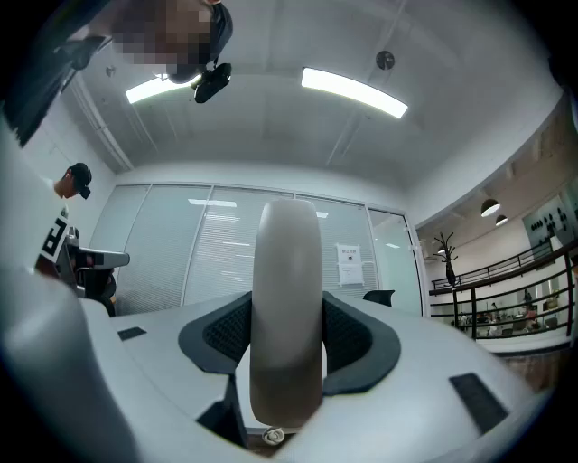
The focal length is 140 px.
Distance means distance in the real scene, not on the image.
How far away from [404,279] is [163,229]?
3.235 m

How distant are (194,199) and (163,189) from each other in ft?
2.015

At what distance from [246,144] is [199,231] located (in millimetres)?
1560

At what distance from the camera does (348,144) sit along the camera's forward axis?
6.041 ft

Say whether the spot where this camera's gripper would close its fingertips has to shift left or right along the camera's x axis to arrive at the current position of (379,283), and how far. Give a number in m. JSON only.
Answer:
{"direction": "right", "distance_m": 1.118}

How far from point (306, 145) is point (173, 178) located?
2.177m

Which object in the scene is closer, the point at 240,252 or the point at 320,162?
the point at 240,252

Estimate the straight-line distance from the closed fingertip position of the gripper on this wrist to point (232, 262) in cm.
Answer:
133.7

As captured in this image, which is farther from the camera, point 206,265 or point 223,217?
point 223,217

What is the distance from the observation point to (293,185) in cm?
176.9

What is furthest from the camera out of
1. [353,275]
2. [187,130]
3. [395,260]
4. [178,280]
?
[187,130]

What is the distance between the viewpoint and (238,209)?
153.3 centimetres

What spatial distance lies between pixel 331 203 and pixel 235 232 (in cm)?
126.6

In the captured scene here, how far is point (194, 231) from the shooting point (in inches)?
52.96

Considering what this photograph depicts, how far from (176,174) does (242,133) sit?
4.175 feet

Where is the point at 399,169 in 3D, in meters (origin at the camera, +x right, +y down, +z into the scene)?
(2.313, -1.192, 2.247)

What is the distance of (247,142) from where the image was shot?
200.5 cm

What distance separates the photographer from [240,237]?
4.604 feet

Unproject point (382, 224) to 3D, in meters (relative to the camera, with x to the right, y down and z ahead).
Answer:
(1.420, -0.035, 1.819)

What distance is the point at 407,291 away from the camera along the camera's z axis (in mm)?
1474

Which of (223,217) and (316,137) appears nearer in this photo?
(223,217)

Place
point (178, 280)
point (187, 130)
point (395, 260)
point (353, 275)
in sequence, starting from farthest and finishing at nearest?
point (187, 130) > point (395, 260) > point (353, 275) > point (178, 280)

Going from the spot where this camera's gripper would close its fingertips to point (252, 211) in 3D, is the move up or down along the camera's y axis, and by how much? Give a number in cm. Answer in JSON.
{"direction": "up", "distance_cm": 23.8}

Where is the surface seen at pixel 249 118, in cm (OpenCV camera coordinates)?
(-61.5, -173.7, 181.9)

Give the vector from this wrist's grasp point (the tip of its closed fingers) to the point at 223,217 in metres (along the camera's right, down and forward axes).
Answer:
(-0.725, -0.162, 1.358)

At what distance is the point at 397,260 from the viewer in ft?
5.363

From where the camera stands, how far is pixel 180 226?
1340 millimetres
